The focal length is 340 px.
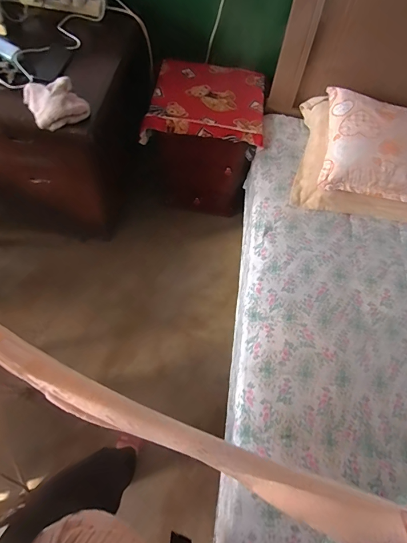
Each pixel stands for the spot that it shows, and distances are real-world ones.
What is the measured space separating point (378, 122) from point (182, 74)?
2.388 feet

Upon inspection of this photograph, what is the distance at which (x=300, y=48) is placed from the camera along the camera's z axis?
1.145 m

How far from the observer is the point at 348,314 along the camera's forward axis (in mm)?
967

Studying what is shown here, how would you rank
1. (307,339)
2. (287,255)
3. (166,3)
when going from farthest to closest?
(166,3) → (287,255) → (307,339)

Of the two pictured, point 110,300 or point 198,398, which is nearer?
point 198,398

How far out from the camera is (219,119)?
4.028 feet

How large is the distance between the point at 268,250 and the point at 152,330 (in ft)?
2.178

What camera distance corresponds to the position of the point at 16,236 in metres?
1.563

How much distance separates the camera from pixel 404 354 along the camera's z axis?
0.937 metres

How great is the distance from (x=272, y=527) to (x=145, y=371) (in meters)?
0.754

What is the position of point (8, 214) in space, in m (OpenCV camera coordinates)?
(-0.866, -0.252, 1.507)

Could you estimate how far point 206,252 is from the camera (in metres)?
1.558

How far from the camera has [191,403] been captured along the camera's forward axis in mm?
1296

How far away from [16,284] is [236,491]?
125.1cm

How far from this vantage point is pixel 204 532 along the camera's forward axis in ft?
3.620

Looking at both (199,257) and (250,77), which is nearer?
(250,77)

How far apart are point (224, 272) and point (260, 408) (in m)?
0.760

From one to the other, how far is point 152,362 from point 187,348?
0.152 metres

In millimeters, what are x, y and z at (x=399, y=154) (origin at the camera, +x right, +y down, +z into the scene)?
(604, -361, 1045)

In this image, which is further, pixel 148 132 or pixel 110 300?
pixel 110 300

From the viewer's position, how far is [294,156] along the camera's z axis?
1208 millimetres

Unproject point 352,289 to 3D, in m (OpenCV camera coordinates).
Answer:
(0.442, 0.053, 1.009)

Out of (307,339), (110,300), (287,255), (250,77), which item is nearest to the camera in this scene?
(307,339)
